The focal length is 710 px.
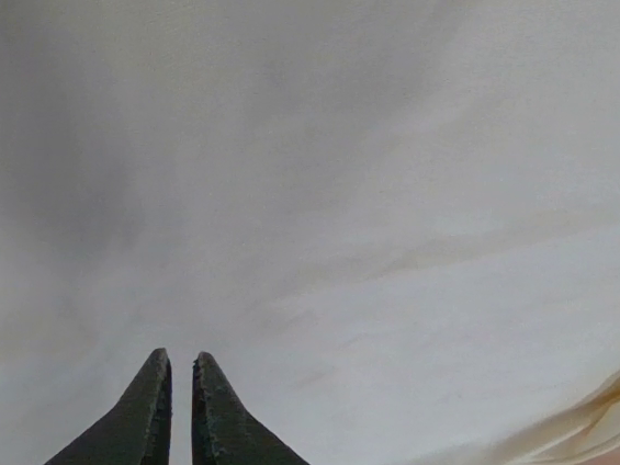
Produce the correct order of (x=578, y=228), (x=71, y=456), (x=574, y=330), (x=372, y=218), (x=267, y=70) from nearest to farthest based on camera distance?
(x=71, y=456) < (x=267, y=70) < (x=372, y=218) < (x=578, y=228) < (x=574, y=330)

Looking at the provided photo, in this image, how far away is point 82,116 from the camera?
0.137 meters

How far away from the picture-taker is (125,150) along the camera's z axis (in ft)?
0.480

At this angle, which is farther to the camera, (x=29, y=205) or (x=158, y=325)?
(x=158, y=325)

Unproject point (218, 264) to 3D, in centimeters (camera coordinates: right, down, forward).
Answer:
(-2.4, 0.8, 18.1)

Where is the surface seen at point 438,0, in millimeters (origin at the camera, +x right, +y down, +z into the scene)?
(24, -44, 145)

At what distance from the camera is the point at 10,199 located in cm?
14.5

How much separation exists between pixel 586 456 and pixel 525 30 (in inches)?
10.23

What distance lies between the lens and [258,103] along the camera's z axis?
0.149 metres

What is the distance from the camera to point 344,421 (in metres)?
0.261

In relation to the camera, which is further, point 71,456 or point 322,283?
point 322,283

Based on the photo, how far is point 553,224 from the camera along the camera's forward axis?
210mm

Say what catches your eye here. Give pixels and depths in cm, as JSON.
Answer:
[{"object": "cream cloth", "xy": [132, 122], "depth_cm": 14.2}]

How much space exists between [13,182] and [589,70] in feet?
0.420

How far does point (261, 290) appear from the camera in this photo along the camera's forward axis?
192mm

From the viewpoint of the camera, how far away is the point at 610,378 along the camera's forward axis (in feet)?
0.973

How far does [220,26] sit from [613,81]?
9.4cm

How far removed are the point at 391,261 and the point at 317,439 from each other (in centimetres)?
9.7
